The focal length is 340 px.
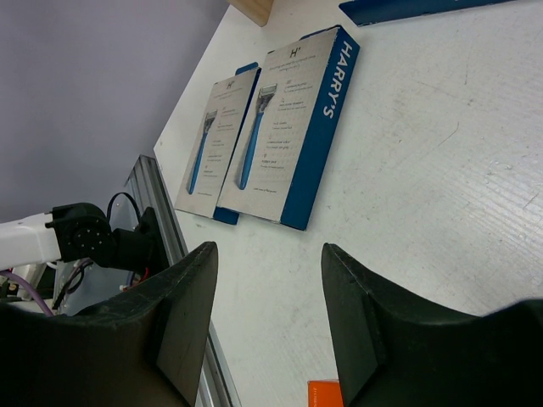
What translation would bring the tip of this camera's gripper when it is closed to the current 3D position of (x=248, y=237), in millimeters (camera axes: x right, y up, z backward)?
(-21, -20, -222)

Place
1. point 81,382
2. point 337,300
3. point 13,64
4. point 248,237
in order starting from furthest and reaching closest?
point 13,64 > point 248,237 > point 337,300 > point 81,382

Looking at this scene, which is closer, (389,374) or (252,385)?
(389,374)

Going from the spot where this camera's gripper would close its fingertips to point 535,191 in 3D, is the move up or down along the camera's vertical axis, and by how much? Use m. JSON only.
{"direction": "up", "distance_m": 0.025}

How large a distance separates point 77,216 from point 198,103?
27.5 centimetres

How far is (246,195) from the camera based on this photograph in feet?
1.100

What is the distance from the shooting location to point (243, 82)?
41.0 cm

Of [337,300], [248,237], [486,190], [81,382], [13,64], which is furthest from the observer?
[13,64]

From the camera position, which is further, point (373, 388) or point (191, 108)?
point (191, 108)

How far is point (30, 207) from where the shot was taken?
2.334ft

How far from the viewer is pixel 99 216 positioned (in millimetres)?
474

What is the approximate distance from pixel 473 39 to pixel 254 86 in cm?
22.7

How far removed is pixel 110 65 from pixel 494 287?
688 millimetres

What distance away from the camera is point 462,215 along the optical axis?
21.0 centimetres

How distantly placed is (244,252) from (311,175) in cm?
12.2

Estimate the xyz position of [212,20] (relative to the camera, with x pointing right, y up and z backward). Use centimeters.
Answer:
(-11.4, 36.1, -65.9)

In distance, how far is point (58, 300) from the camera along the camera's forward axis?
959 millimetres

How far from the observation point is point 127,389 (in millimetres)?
65

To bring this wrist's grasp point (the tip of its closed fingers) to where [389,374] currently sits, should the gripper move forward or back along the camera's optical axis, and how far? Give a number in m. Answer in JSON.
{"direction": "back", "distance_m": 0.087}

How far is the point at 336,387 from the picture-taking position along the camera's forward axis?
19.3 centimetres

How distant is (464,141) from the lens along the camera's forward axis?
222 millimetres

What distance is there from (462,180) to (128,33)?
0.628 metres

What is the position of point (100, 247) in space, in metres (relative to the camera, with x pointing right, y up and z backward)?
(-0.240, -0.064, -0.471)

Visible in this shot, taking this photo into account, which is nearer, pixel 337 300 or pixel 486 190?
pixel 337 300

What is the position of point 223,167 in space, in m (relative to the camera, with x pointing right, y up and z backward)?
(-0.053, 0.040, -0.386)

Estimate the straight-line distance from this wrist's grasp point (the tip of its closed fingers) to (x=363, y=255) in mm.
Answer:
131

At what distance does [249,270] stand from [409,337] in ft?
1.016
